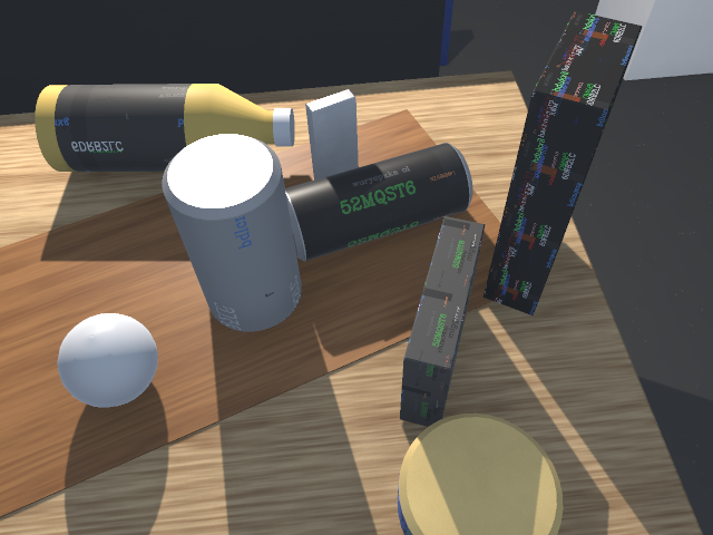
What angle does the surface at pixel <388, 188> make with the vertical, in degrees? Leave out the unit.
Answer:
61
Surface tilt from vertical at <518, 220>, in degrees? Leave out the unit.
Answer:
0
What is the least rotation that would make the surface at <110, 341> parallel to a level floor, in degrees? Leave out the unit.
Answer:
23
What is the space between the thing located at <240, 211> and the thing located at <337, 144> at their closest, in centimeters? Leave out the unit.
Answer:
6.9
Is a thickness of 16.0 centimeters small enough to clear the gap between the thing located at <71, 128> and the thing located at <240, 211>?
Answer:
No
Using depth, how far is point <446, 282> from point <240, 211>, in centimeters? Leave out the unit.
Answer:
11.9
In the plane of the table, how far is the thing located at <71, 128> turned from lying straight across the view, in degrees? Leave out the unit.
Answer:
1
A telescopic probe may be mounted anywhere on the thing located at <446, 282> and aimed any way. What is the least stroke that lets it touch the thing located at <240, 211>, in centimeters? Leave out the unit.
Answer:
8.8
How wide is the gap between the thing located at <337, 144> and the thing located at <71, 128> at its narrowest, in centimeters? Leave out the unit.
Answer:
2.6
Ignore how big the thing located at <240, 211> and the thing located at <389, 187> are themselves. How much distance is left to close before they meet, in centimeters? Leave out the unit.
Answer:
0.3
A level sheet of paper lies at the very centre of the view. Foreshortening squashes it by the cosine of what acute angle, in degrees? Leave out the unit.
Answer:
37
